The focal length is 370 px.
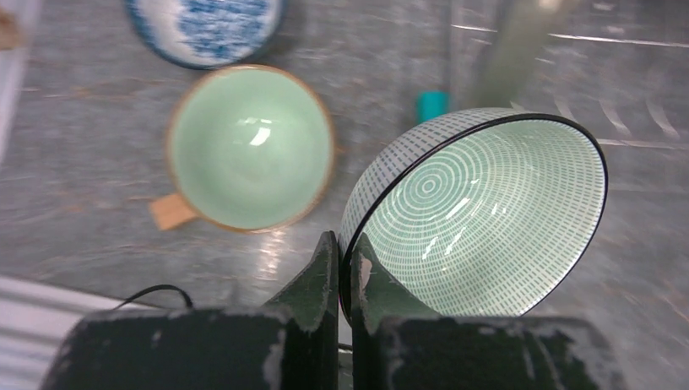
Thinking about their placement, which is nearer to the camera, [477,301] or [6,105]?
[477,301]

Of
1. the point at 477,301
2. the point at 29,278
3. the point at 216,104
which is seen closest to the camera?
the point at 477,301

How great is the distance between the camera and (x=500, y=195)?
0.166 meters

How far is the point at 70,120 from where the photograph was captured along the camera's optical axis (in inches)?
12.57

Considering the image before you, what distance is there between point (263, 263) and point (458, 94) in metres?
0.230

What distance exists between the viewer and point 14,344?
12.24 inches

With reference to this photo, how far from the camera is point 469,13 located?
1.080ft

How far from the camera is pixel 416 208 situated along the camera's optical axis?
0.164 metres

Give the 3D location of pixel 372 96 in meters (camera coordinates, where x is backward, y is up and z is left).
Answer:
(-0.325, 0.088, -0.025)

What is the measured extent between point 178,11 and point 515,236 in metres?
0.312

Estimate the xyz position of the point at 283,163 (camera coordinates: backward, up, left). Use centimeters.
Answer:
(-29.4, 2.5, 4.9)

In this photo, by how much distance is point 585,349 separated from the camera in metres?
0.031

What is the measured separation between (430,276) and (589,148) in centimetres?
8.7

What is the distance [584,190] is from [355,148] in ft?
0.668

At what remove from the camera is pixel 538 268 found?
0.165 meters

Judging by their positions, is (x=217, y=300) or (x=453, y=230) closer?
(x=453, y=230)

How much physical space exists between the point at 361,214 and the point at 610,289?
0.325m

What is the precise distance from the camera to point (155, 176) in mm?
319

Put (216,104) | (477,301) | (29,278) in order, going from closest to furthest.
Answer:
1. (477,301)
2. (216,104)
3. (29,278)

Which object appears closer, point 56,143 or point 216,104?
point 216,104

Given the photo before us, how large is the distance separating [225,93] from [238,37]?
0.244 feet

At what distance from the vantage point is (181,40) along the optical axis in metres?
0.303

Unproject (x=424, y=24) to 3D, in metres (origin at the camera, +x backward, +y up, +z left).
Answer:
(-0.328, 0.155, -0.072)
